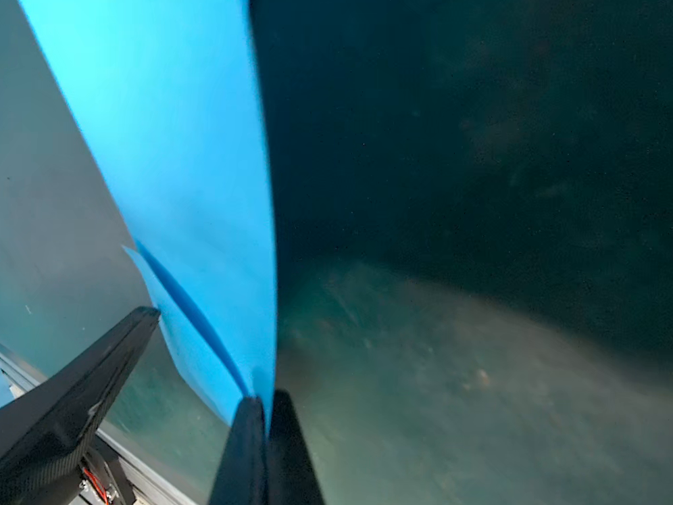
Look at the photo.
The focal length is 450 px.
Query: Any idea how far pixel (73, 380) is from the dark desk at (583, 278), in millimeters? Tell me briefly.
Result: Estimated: 155 mm.
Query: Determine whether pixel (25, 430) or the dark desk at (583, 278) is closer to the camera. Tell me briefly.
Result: It looks like the dark desk at (583, 278) is nearer.
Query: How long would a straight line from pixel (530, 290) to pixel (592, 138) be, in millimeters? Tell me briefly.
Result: About 32 mm apart.
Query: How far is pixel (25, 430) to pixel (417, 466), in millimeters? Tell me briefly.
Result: It comes to 122 mm.
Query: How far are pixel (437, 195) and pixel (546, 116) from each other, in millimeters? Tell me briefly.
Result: About 26 mm.
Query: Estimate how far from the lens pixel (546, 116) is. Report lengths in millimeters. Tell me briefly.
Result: Roughly 81 mm from the viewpoint.
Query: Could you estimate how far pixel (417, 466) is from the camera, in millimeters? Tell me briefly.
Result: About 151 mm.
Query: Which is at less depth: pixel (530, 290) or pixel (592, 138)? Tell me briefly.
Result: Pixel (592, 138), by the look of it.
